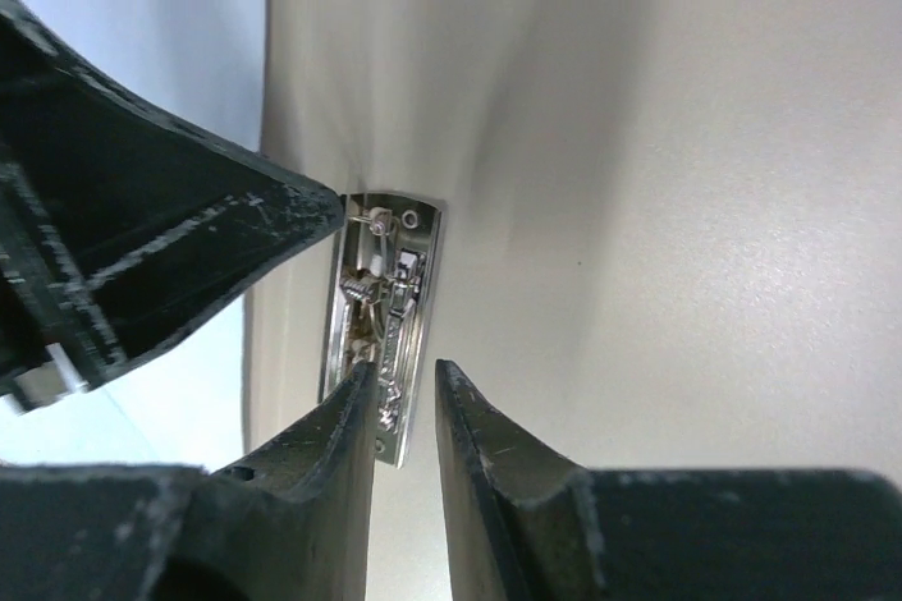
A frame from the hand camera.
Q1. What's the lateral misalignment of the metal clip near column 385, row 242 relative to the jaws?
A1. Roughly 0.4 cm to the left for the metal clip near column 385, row 242.

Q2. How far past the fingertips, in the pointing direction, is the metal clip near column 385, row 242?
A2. Approx. 4.7 cm.

